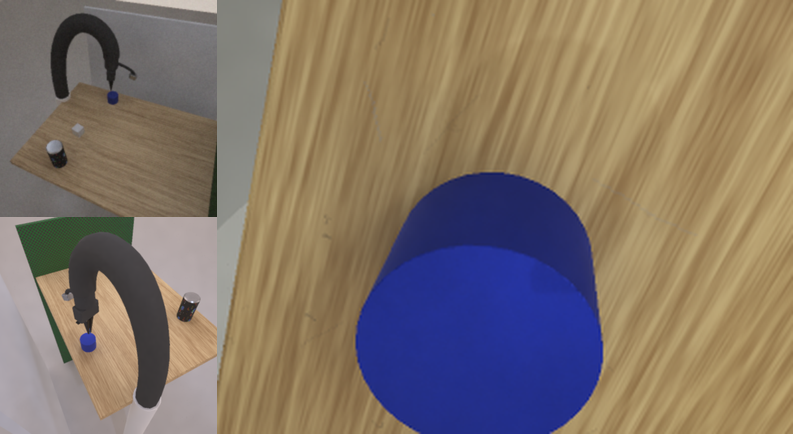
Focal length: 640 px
Q1. Any idea how far the cylinder at pixel (485, 315) is from point (564, 347)?
A1. 21 millimetres

Q2. Judging by depth only, is the cylinder at pixel (485, 315) nearer to the viewer than point (768, 139)?
a) No
b) Yes
A2. b

Q3. Estimate how far from the lens point (728, 151) is.
a) 182 millimetres
b) 96 millimetres
c) 347 millimetres
A3. a

Q4. How much is the distance from point (714, 73) to point (730, 351)?
a) 93 millimetres
b) 199 millimetres
A4. a

